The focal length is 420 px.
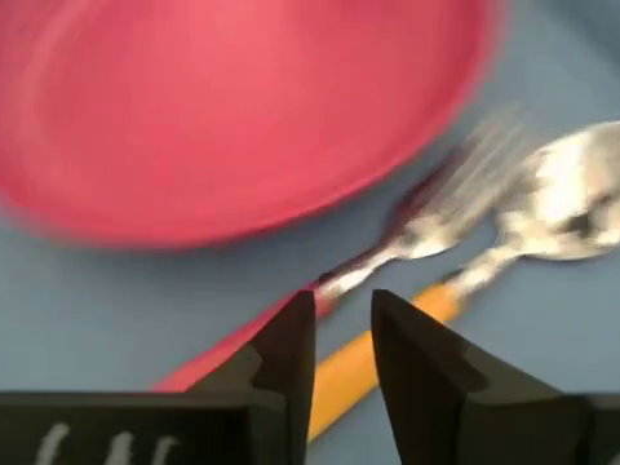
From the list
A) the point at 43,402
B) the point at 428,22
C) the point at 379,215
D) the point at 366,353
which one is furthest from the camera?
the point at 428,22

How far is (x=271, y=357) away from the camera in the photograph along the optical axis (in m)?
0.07

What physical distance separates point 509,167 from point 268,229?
0.348ft

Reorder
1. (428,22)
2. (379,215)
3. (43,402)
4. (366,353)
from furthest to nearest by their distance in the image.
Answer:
(428,22)
(379,215)
(366,353)
(43,402)

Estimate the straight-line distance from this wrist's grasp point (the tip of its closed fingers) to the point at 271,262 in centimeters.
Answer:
5.8

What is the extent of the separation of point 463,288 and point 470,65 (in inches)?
3.25

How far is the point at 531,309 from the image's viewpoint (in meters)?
0.15

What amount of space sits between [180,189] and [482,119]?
135mm

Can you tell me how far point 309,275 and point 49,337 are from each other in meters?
0.10

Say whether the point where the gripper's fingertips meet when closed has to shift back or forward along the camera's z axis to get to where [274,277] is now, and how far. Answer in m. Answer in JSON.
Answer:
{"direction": "forward", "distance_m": 0.050}

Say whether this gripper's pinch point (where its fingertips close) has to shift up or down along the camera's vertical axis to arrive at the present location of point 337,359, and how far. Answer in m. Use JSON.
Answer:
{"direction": "down", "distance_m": 0.024}

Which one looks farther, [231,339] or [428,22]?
[428,22]

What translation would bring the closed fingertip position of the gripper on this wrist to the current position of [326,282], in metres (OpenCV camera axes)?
(-0.002, -0.001, 0.042)

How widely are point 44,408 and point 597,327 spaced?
0.529 feet

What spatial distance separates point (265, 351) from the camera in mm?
70

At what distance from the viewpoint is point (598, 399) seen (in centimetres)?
3.5

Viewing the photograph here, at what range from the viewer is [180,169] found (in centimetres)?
18.0

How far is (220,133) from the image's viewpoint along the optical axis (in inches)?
7.40

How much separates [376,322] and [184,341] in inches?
3.26

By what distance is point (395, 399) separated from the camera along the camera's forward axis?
0.09 meters

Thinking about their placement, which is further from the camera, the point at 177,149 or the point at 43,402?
the point at 177,149

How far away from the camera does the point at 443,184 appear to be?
0.560ft

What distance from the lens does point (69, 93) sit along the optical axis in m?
0.20

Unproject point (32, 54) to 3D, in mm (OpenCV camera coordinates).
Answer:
(-142, -91, 209)

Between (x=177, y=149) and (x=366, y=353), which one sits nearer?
(x=366, y=353)

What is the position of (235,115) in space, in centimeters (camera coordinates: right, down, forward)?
(-3.4, -5.4, 19.2)

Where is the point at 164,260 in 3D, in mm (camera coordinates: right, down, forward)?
(-59, 11, 166)
